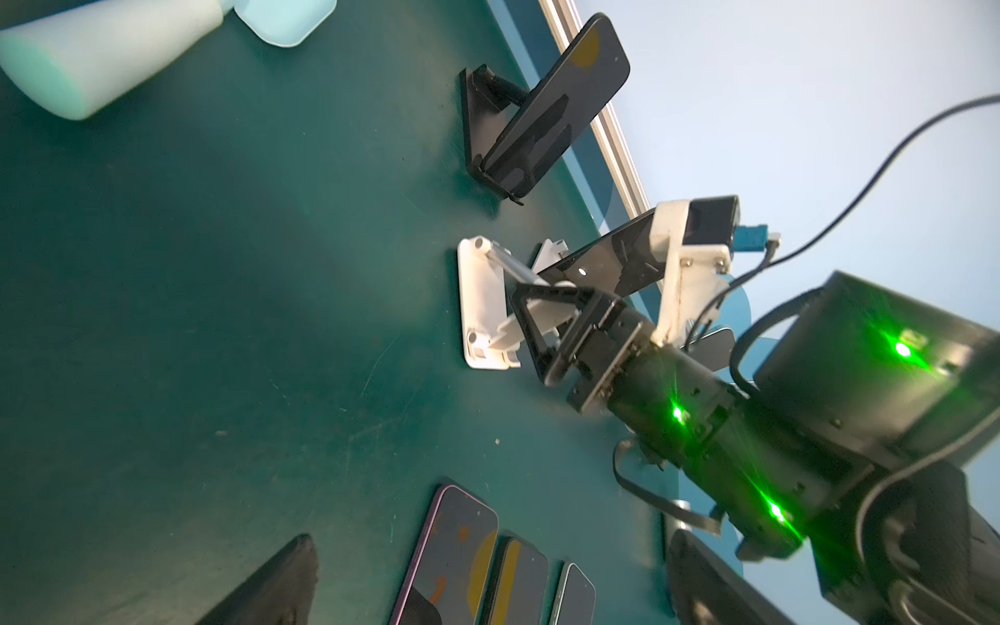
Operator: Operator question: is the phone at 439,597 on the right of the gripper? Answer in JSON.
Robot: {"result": false}
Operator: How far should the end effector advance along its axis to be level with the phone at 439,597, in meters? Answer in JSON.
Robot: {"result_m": 0.081}
